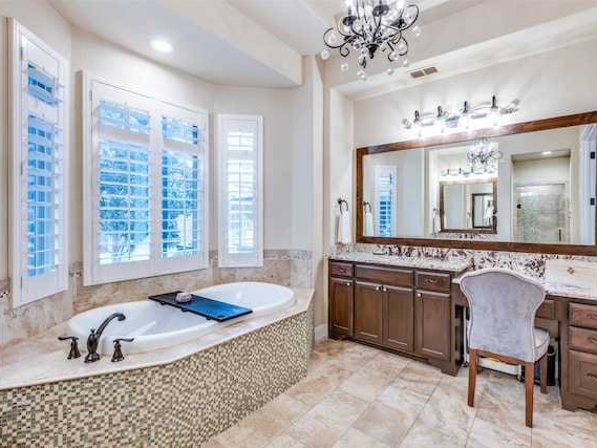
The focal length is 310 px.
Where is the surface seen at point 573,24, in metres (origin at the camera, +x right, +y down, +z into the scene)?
(2.08, -1.51, 2.27)

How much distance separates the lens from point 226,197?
346 centimetres

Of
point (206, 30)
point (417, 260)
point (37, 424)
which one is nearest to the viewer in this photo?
point (37, 424)

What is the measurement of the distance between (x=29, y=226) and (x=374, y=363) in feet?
9.62

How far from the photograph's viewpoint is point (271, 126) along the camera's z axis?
359 cm

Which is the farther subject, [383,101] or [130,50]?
[383,101]

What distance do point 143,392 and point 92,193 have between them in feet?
5.47

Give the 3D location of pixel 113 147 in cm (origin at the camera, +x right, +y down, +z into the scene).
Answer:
(-157, -65, 266)

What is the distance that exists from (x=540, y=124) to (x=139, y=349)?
140 inches

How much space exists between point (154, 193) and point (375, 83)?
2.57 m

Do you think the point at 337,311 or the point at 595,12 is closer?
the point at 595,12

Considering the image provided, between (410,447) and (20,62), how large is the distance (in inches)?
134

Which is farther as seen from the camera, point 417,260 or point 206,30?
point 417,260

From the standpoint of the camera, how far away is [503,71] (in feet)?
9.25

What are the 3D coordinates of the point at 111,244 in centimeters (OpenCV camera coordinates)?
(-159, 18, 266)

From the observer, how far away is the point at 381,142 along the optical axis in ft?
12.0

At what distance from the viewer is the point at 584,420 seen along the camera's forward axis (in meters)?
2.03

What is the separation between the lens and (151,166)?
290 centimetres

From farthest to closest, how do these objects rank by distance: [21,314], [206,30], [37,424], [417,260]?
1. [417,260]
2. [206,30]
3. [21,314]
4. [37,424]

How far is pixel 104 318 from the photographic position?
2398 mm

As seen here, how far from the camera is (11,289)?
1941 millimetres

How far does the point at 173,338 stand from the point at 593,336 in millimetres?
2795

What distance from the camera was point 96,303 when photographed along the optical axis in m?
2.60
